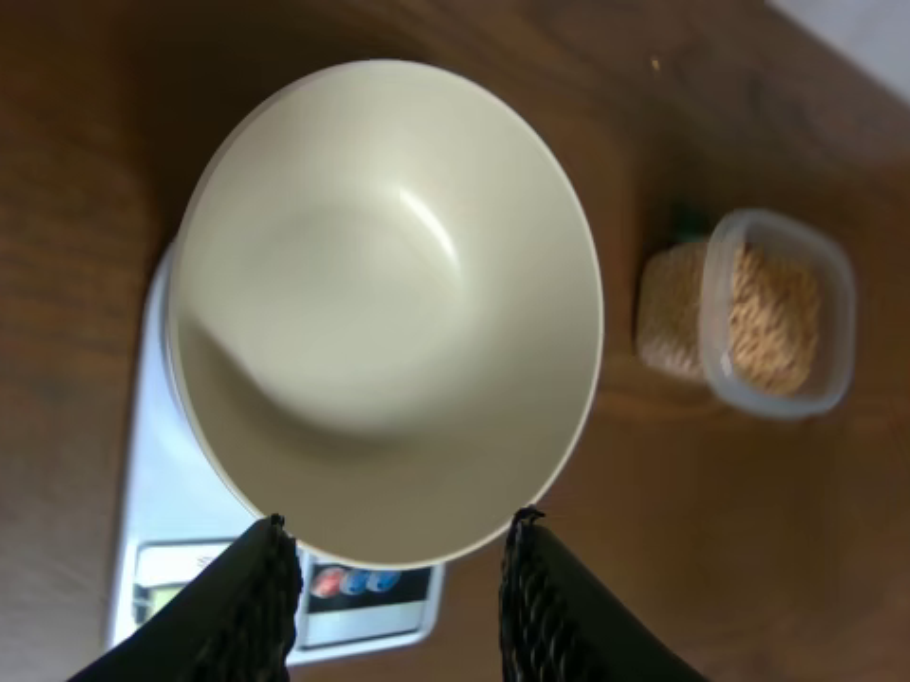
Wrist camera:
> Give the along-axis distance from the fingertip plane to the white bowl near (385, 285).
Roughly 0.184 m
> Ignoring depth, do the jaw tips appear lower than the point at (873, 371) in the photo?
Yes
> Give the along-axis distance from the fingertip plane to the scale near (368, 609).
Roughly 0.137 m
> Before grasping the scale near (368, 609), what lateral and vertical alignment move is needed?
0.017 m to the left, 0.172 m down
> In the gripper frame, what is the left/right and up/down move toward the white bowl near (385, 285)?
0.008 m to the left, 0.025 m down
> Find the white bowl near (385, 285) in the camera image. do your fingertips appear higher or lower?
Lower
